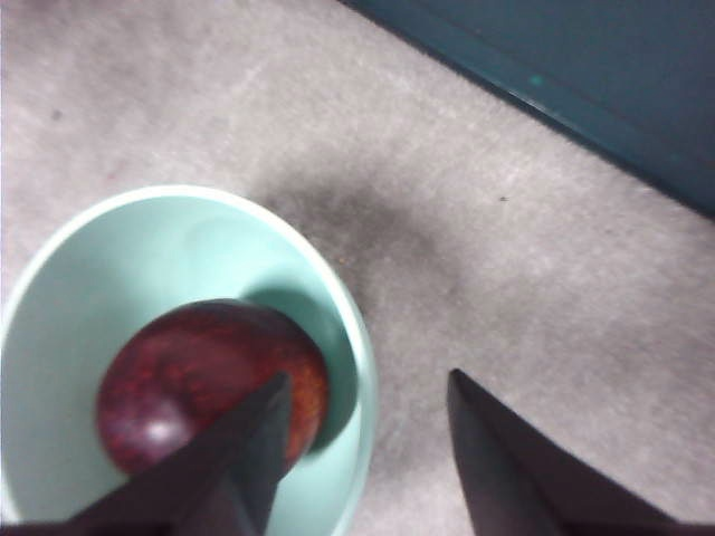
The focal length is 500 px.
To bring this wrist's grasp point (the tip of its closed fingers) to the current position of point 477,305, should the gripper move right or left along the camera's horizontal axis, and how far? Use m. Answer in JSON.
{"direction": "right", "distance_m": 0.037}

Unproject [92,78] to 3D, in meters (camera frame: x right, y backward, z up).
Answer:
(-0.120, -0.222, 0.083)

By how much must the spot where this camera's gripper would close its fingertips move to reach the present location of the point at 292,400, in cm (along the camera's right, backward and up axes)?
(-2.3, -2.3, -0.9)

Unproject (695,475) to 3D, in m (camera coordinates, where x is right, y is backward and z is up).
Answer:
(0.098, -0.149, -0.062)

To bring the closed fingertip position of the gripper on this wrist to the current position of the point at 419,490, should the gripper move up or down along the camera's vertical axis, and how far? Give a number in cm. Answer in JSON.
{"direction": "down", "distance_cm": 4.6}

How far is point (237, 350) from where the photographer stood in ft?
0.465

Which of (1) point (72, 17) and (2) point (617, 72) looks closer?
(2) point (617, 72)

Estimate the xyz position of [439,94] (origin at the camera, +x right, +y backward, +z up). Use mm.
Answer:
(26, -179, 61)

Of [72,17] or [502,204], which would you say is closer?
[502,204]

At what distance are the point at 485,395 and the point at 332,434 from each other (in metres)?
0.082

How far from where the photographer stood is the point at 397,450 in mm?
174

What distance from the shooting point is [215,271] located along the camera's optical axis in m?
0.181

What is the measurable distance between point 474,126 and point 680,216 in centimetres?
7.1

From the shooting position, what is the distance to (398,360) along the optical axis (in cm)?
17.6

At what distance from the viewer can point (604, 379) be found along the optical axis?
158 millimetres

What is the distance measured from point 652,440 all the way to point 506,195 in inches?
3.46

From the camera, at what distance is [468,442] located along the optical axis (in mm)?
102

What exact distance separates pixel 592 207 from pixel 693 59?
2.08 inches

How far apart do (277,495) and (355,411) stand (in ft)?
0.123

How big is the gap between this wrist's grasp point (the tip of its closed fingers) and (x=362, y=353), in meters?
0.010

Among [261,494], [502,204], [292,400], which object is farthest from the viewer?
[502,204]

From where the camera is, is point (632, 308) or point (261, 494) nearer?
point (261, 494)

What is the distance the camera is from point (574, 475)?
7.6 cm

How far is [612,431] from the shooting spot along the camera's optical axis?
0.156m

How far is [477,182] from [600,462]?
97 mm

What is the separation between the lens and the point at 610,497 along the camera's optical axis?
0.071 metres

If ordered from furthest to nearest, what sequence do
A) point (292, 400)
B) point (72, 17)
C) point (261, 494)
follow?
point (72, 17), point (292, 400), point (261, 494)
